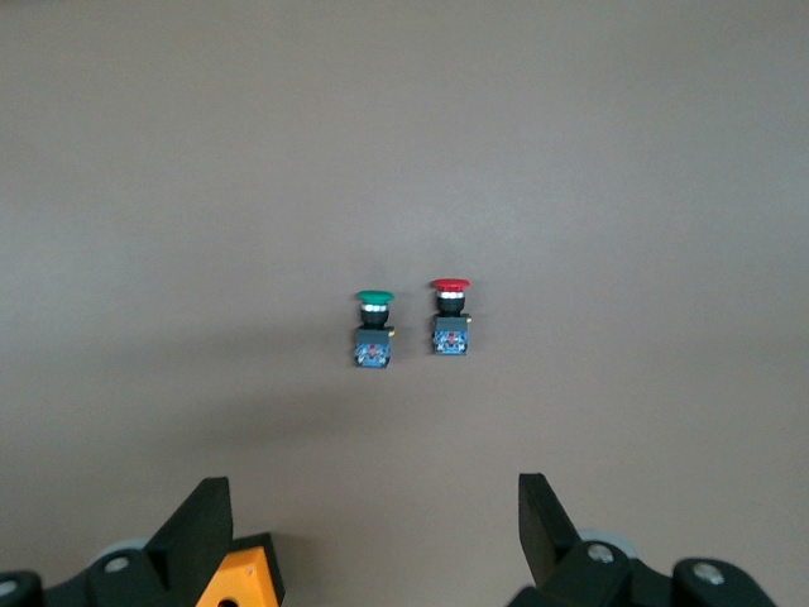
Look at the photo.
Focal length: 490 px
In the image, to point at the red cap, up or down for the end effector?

Up

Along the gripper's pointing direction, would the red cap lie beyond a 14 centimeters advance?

Yes

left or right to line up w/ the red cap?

Right

